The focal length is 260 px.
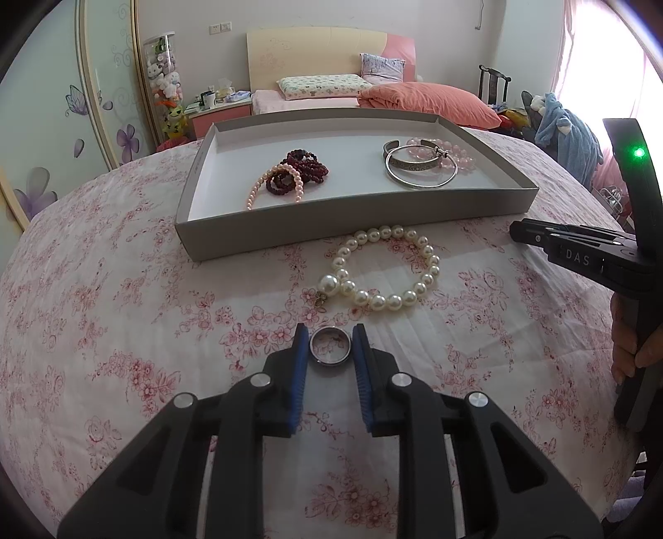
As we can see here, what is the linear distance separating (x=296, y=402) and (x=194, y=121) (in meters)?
1.957

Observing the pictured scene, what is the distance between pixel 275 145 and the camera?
268 millimetres

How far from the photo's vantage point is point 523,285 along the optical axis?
153 mm

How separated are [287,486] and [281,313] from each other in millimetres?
90

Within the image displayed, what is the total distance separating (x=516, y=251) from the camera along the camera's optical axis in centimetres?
17.5

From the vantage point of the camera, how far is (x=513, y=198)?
18.6cm

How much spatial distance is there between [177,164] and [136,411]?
10.99 inches

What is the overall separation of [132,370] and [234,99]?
1.937m

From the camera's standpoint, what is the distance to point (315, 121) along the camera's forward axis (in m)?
0.285

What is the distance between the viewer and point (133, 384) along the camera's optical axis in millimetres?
99

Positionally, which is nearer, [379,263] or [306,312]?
[306,312]

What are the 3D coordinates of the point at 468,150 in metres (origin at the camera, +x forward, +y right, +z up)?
(0.276, 0.183, 0.159)

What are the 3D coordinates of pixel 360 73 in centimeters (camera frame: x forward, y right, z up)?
(167.0, 25.6, 167.0)

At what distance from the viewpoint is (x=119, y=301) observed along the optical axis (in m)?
0.132

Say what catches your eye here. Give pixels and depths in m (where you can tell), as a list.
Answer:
- silver ring (330, 346)
- white pearl bracelet (383, 265)
- pink flowered cloth (103, 311)
- grey tray (331, 222): 0.159 m

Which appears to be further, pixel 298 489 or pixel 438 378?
pixel 438 378

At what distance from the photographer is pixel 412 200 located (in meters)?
0.161

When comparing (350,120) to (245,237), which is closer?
(245,237)
